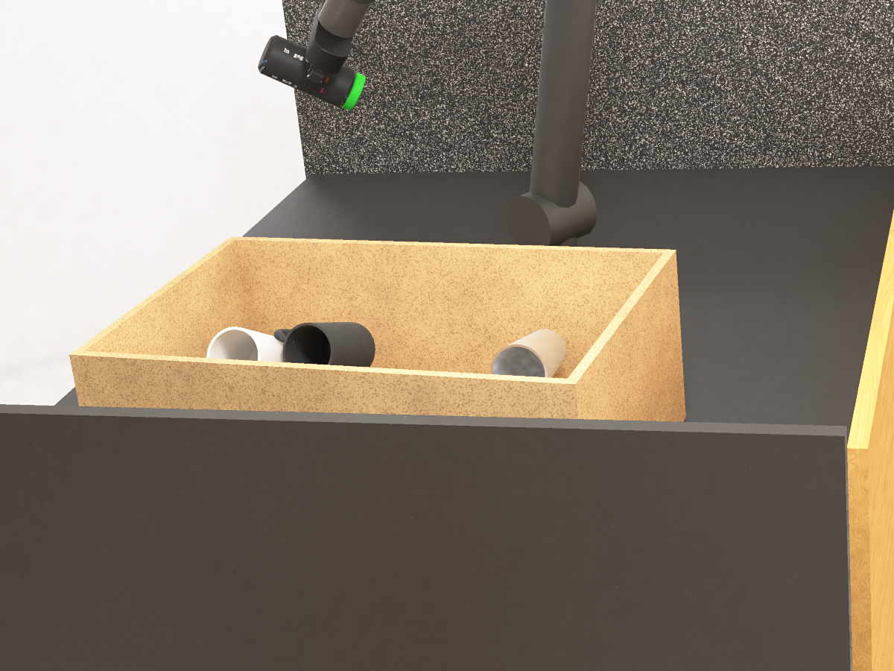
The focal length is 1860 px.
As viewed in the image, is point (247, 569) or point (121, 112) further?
point (121, 112)

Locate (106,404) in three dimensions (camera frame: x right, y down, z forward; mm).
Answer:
(-386, 78, 2113)

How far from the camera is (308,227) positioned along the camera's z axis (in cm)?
316.9

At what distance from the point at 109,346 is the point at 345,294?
14.19 inches

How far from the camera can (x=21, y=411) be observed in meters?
1.789

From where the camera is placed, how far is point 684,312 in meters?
2.629

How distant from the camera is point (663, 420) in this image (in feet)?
7.240

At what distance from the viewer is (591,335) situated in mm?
2296

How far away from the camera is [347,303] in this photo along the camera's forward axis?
2.406 metres

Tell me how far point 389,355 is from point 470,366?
0.112 metres

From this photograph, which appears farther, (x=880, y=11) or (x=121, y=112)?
(x=121, y=112)

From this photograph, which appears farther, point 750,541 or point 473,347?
point 473,347

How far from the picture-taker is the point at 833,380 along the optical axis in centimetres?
236.2

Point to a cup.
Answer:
[527, 359]

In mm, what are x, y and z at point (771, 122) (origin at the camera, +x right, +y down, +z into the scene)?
(554, -363, 3184)

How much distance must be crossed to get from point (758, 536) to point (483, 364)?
0.795 metres

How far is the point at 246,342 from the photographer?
7.485 ft

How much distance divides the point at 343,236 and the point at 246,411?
4.552 feet
